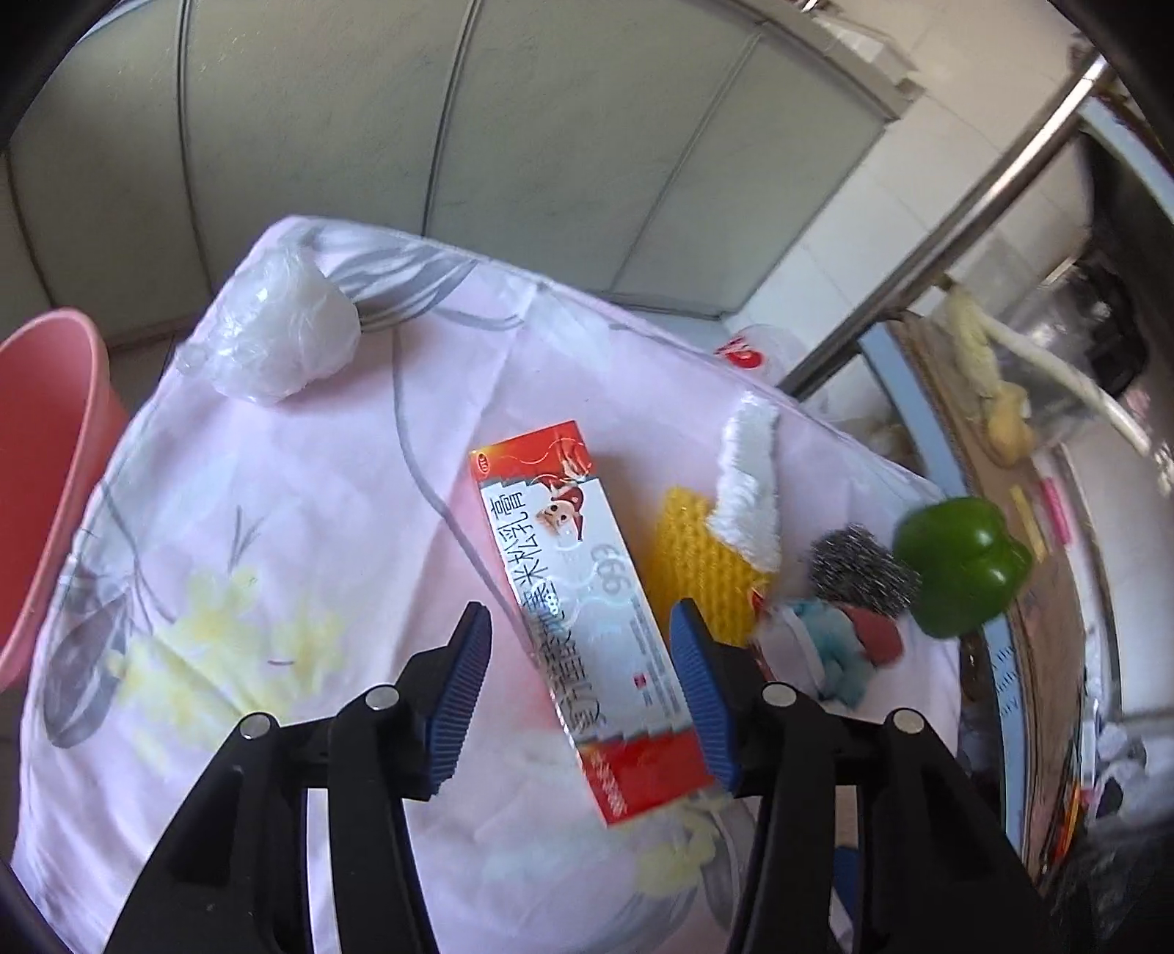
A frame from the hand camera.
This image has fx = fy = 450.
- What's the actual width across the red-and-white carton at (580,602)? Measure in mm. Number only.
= 39
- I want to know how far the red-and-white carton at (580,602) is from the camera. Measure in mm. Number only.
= 139
